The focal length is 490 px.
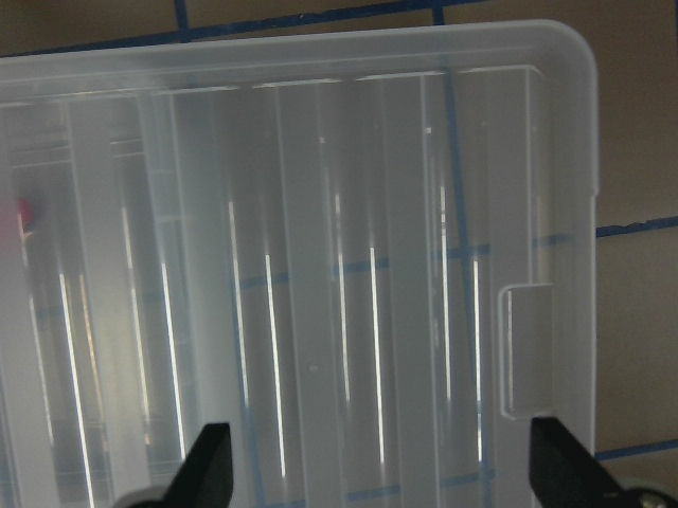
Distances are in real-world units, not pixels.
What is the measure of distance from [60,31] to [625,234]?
0.578 m

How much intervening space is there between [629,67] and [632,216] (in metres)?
0.146

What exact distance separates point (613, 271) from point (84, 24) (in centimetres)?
56.5

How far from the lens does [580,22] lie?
469mm

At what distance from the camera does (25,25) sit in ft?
1.476

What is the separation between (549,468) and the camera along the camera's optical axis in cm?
13.2

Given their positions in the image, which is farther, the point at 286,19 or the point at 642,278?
the point at 642,278

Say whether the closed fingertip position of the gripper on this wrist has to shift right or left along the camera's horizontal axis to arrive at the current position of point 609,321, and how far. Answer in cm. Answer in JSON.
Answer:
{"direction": "right", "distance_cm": 26.4}

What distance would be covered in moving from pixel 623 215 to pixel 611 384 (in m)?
0.177

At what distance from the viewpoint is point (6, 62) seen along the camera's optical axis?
289 millimetres

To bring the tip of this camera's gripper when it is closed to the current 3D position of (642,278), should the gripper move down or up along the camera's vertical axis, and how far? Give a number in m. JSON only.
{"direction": "up", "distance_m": 0.032}

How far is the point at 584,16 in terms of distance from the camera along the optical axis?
18.45 inches

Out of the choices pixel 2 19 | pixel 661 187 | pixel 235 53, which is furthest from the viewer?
pixel 661 187

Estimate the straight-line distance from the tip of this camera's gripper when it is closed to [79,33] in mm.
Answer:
467

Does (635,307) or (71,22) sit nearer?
(71,22)

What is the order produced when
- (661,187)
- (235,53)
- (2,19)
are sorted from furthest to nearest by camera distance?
(661,187)
(2,19)
(235,53)

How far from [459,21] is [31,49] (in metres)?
0.399

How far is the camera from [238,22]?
45.8 centimetres

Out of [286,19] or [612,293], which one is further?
[612,293]

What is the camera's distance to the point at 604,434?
0.521 meters

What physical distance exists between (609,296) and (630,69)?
225mm

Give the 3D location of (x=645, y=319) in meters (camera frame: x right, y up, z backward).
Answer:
(0.315, -0.067, -0.507)

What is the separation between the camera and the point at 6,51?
1.484 feet

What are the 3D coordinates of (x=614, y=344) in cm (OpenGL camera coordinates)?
(28.3, -9.4, -50.9)

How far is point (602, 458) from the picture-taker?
1.721ft

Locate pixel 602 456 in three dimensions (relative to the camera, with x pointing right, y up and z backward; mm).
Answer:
(279, -217, -524)

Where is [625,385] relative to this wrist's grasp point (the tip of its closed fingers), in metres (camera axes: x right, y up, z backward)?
(0.287, -0.081, -0.355)
